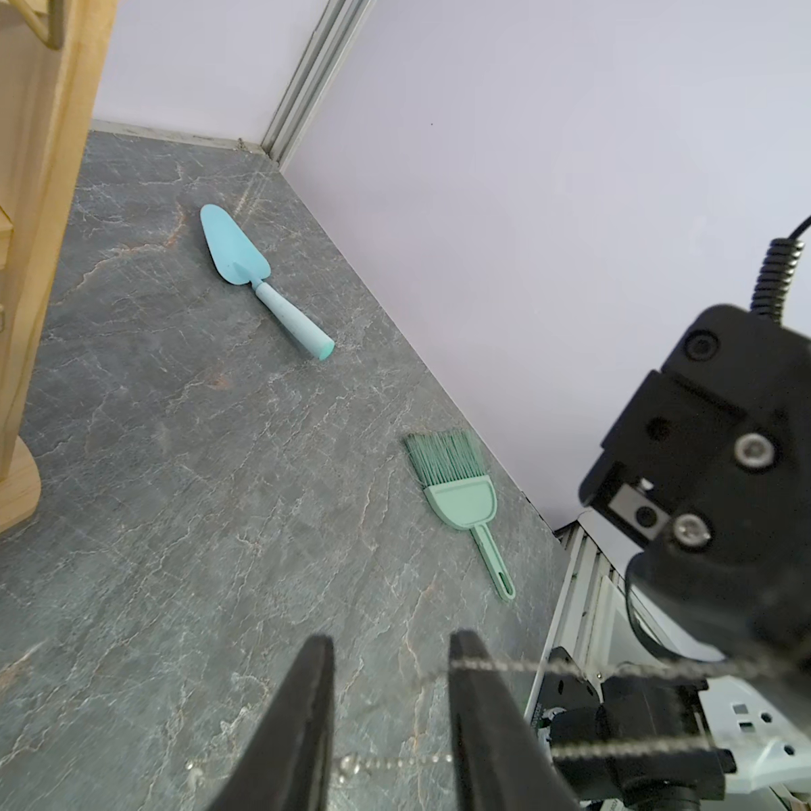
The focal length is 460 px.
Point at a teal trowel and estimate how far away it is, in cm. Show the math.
Location: (240, 263)
Endpoints: (200, 215), (321, 360)
Span in pixels = √((321 − 200)² + (360 − 215)²) = 189 px
Actual span ≈ 19.4 cm
Distance from the camera = focal length × actual span / span in pixels = 460 × 19.4 / 189 = 47.2 cm
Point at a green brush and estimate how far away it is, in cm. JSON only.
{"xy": [456, 485], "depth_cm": 53.5}
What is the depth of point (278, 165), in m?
0.74
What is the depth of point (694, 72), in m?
0.48
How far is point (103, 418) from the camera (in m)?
0.33
